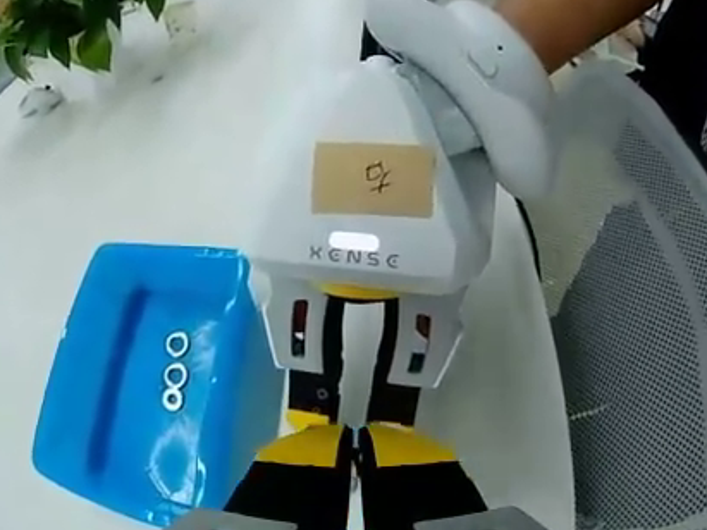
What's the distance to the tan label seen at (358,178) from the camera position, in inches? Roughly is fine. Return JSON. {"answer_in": 3}
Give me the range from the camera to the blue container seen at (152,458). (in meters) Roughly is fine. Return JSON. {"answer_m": 0.18}
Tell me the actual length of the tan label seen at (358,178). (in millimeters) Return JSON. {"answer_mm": 25}
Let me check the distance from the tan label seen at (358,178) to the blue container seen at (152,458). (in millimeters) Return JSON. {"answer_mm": 222}
